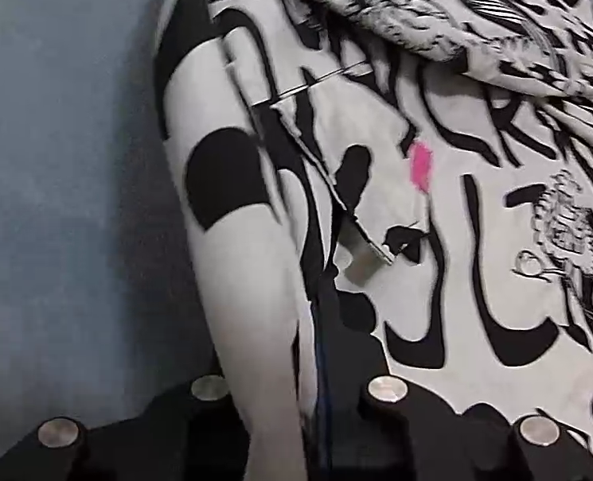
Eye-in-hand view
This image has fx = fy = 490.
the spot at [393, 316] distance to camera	18.7 cm.
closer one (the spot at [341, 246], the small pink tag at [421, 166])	The spot at [341, 246].
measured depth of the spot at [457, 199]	23.4 cm.
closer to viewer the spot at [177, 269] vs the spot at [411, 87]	The spot at [177, 269].
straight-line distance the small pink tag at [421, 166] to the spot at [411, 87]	5.4 cm.
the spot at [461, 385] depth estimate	18.0 cm.
